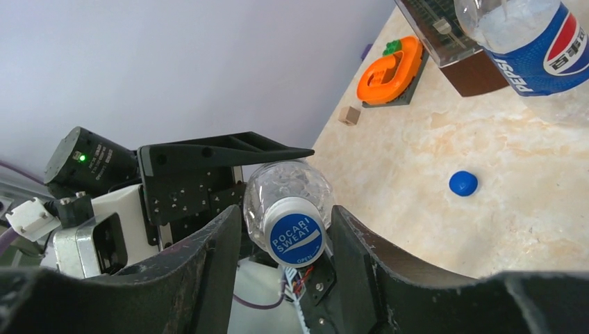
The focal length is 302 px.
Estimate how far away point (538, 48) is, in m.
0.220
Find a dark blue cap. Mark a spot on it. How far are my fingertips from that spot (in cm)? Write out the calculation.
Where the fingertips would meet: pixel (286, 211), depth ≈ 14.9 cm
Dark blue cap: pixel (463, 182), depth ≈ 35.8 cm
Forward = object depth − fingertip depth = 35.8 − 14.9 = 20.9 cm
Right of the fingertips ≈ 20.6 cm
Down from the fingertips ≈ -0.4 cm
Total distance = √(forward² + right² + down²) = √(20.9² + 20.6² + (-0.4)²) = 29.3 cm
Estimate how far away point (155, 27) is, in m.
0.630
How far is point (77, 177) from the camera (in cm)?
25.1
